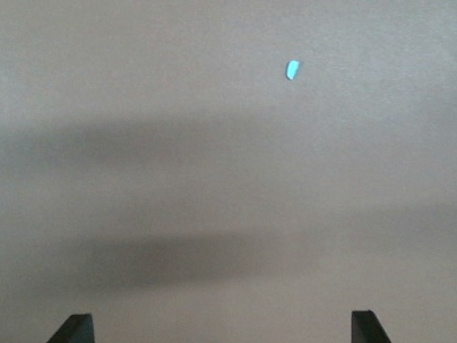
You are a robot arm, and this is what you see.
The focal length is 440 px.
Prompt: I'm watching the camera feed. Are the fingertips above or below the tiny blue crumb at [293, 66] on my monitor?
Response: Below.

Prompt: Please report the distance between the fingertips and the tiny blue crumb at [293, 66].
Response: Approx. 17.7 centimetres.

